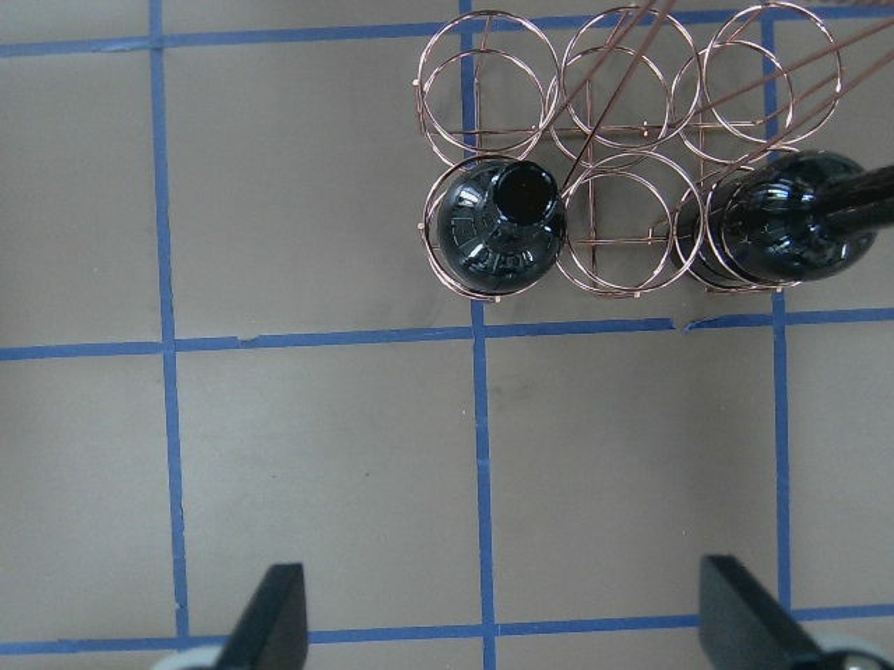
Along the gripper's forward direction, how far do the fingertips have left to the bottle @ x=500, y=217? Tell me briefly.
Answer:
Around 10.6 centimetres forward.
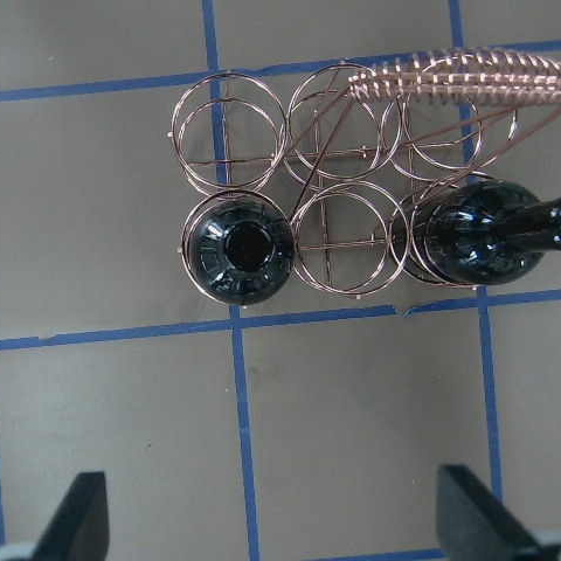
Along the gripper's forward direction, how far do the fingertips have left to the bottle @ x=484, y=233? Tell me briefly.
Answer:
Around 19.1 centimetres forward.
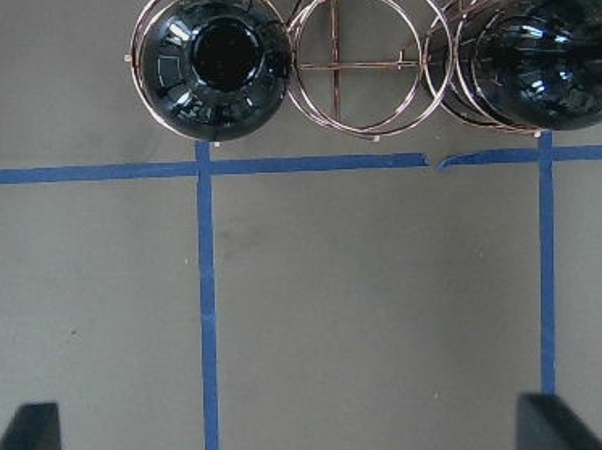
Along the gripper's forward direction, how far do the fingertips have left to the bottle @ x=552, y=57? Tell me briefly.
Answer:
Around 19.0 centimetres forward.
